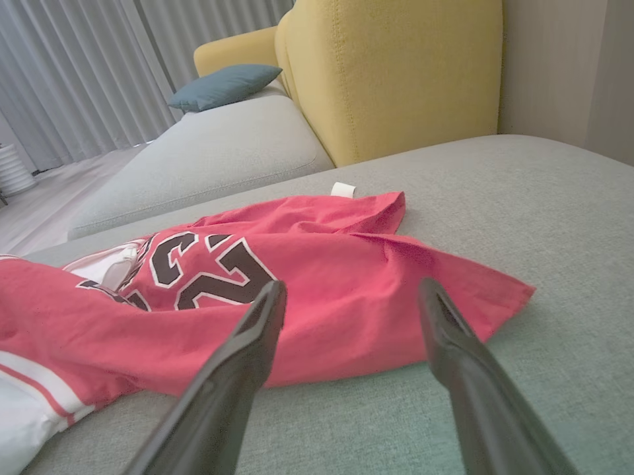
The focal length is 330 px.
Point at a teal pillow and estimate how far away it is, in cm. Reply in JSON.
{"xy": [222, 88], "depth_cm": 152.4}
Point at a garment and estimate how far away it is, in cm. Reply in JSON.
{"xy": [90, 342], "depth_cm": 18.9}
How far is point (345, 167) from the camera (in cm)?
46.1
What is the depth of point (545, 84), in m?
0.509
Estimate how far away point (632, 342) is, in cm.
17.2
